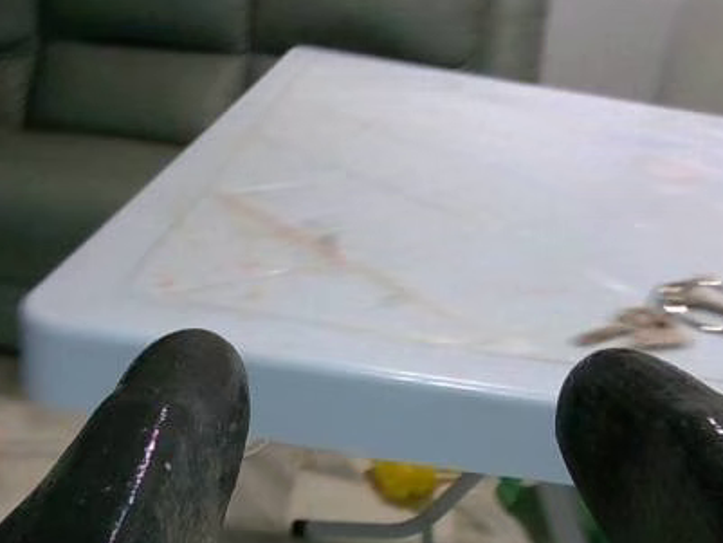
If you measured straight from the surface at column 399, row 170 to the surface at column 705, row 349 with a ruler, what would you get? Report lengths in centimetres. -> Around 27.5 cm
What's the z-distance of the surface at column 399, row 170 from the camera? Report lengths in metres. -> Around 0.561 m
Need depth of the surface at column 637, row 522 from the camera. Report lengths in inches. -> Around 3.2 in
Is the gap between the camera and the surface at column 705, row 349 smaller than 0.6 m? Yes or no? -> Yes
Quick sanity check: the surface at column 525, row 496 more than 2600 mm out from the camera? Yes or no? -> No
